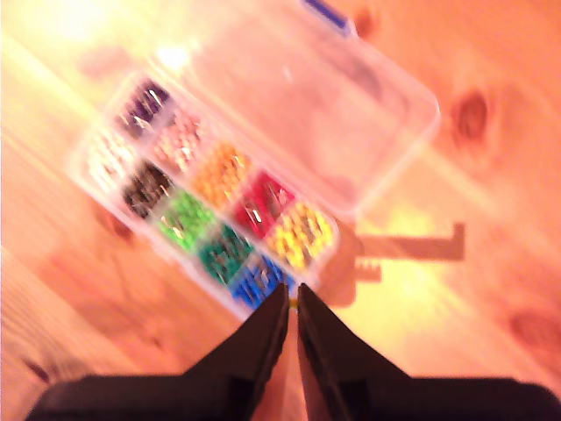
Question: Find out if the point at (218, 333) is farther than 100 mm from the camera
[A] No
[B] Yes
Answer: [B] Yes

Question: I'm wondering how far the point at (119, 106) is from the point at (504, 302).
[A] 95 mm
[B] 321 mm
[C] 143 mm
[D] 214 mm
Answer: [D] 214 mm

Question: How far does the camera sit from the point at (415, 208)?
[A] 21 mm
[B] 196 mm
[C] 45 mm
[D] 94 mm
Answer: [B] 196 mm

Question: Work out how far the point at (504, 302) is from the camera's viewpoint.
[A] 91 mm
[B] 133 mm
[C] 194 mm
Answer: [C] 194 mm

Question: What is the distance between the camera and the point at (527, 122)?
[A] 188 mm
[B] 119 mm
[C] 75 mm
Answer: [A] 188 mm

